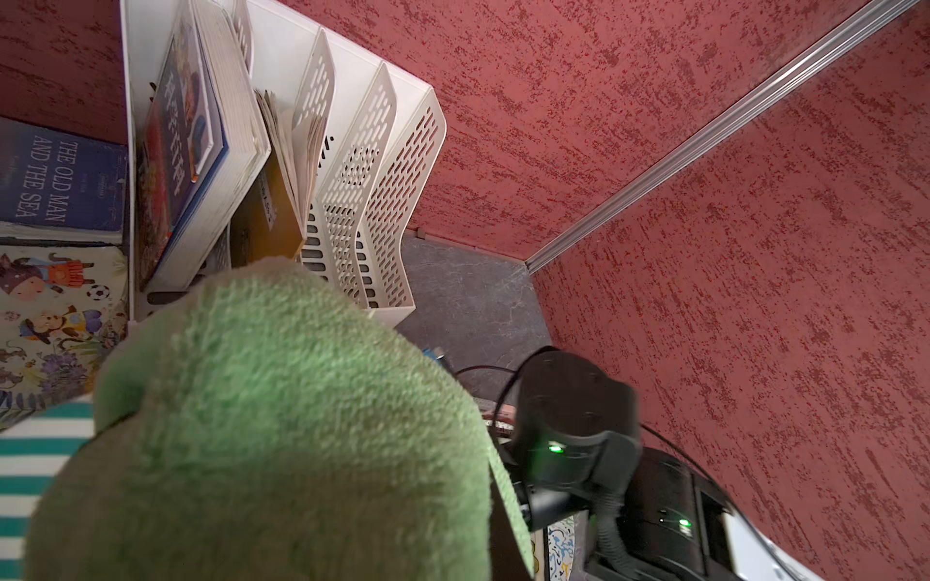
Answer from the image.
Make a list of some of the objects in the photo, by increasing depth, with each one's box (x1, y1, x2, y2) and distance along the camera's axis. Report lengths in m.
1. thick hardcover book: [139, 0, 270, 292], 0.281 m
2. colorful cartoon book: [137, 2, 226, 285], 0.306 m
3. yellow book: [230, 150, 306, 267], 0.335 m
4. white plastic file organizer: [120, 0, 446, 326], 0.596 m

